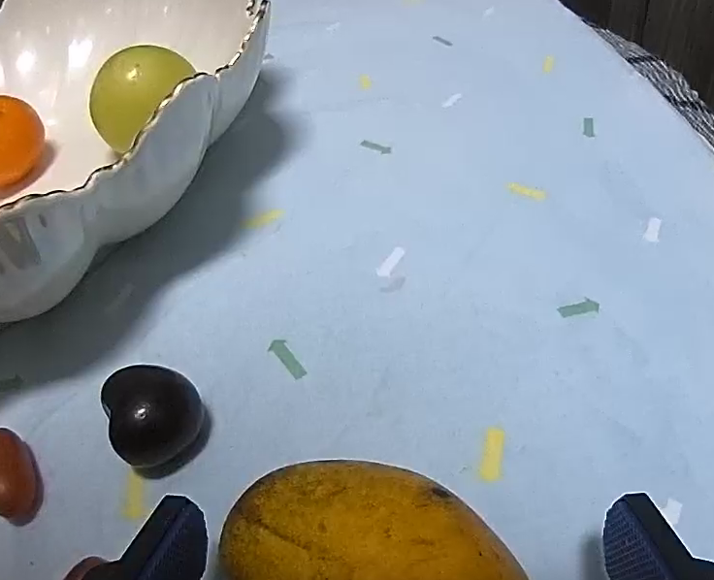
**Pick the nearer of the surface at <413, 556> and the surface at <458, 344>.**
That's the surface at <413, 556>.

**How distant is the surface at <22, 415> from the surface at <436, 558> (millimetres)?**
roughly 142 mm

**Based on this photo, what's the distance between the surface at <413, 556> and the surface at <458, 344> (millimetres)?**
I get 82 mm.

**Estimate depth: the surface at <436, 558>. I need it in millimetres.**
The surface at <436, 558> sits about 99 mm away.

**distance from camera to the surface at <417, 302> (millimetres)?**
Looks like 186 mm.

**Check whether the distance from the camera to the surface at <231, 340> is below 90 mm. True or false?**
False

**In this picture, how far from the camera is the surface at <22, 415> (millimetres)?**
Maybe 169 mm.

